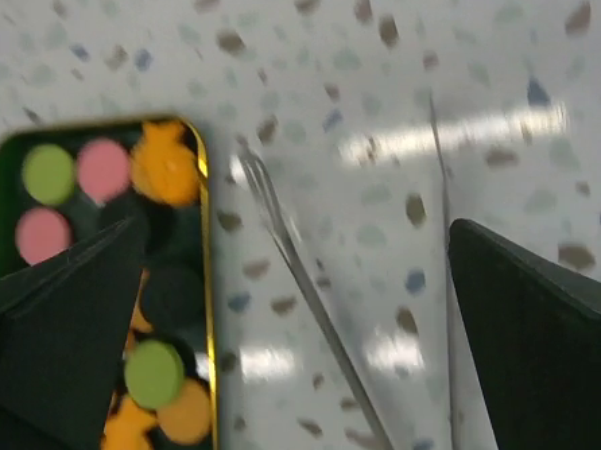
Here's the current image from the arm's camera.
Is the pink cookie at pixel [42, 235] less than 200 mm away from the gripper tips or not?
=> No
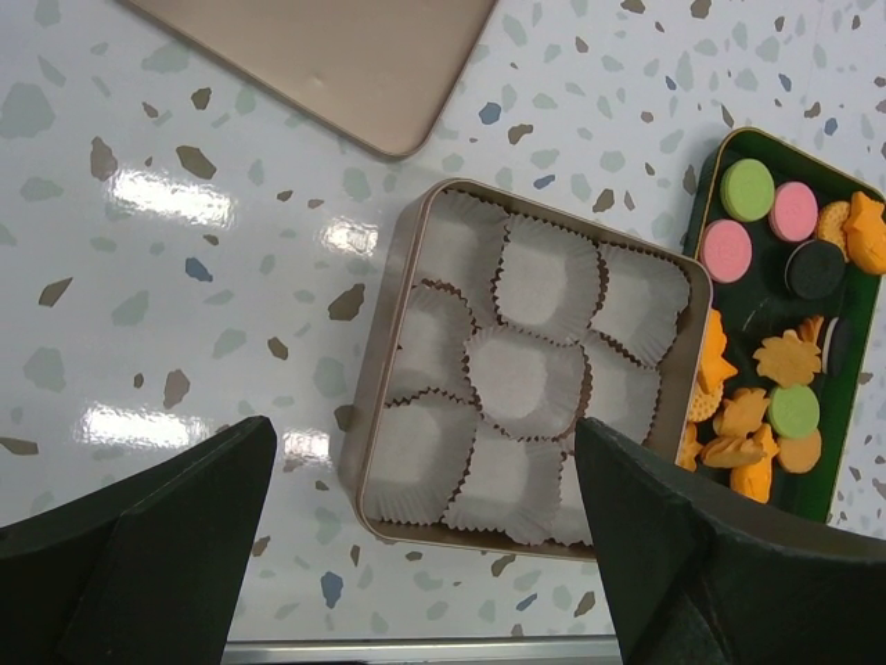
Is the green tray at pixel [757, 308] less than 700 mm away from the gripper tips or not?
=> Yes
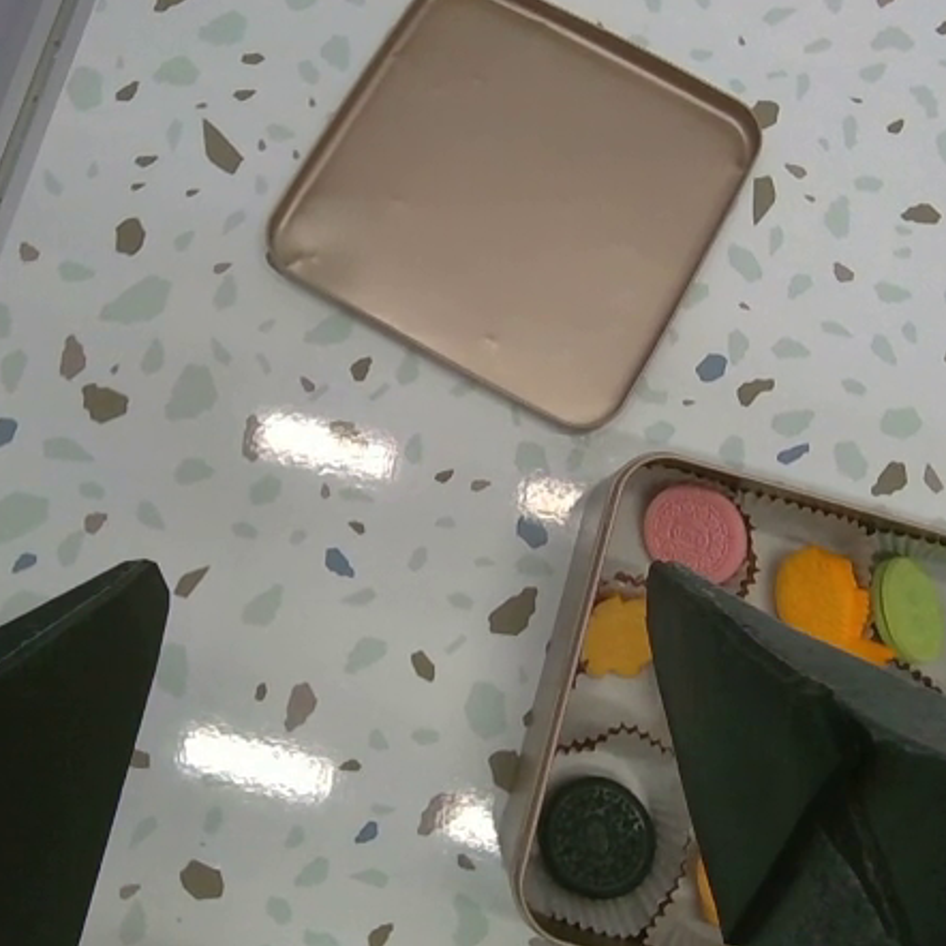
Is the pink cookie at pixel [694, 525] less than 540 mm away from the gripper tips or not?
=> Yes
